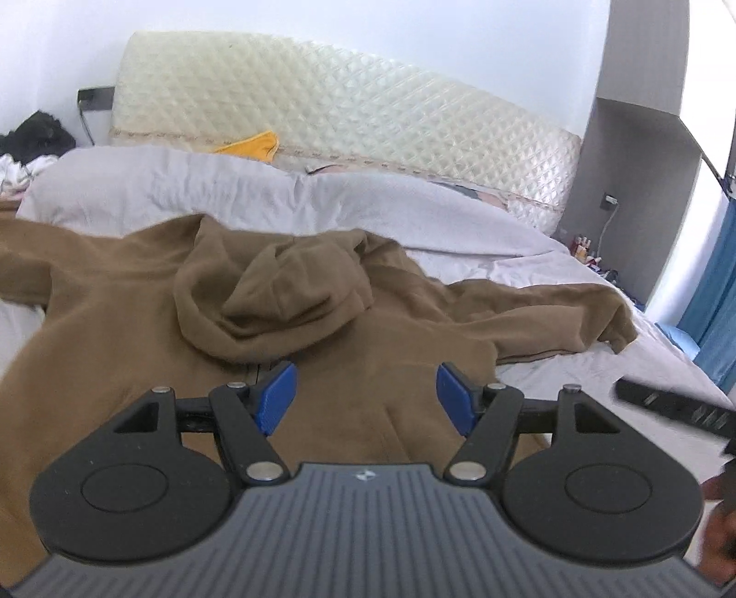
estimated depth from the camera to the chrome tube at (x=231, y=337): Chrome tube not visible
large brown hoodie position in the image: (x=138, y=304)
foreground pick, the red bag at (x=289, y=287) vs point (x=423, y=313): Not in frame
